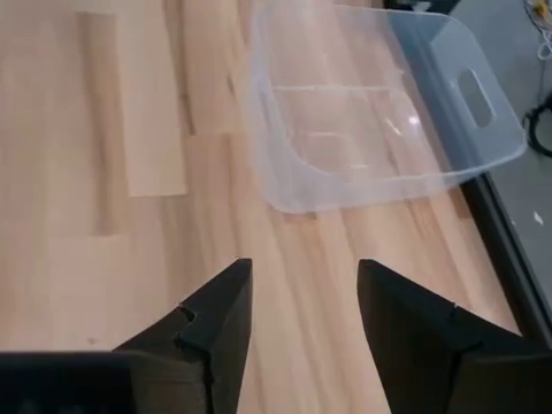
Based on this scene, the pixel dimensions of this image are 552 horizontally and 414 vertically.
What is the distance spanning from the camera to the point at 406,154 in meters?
0.35

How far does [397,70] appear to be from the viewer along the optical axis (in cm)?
39.4

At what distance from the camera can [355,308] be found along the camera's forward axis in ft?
0.90

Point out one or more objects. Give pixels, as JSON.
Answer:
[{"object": "see-through tub", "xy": [381, 109]}]

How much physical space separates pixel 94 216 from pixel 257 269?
116 millimetres

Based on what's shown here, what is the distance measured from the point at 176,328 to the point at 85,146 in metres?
0.24

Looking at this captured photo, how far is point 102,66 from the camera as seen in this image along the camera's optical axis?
298 millimetres

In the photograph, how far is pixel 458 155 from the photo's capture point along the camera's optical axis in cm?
34.0

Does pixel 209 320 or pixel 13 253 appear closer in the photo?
pixel 209 320

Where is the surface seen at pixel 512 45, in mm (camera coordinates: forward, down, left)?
(2040, -890, -1303)

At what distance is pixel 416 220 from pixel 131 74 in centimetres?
26.9

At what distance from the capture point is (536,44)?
211.0 cm

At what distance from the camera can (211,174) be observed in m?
0.29

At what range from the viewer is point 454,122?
32.9cm

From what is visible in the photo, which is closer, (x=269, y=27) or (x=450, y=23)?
(x=450, y=23)

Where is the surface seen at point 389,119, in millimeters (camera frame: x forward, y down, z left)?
(363, -86, -110)

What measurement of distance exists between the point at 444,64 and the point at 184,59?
22.7 centimetres

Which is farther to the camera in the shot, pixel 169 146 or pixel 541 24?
pixel 541 24
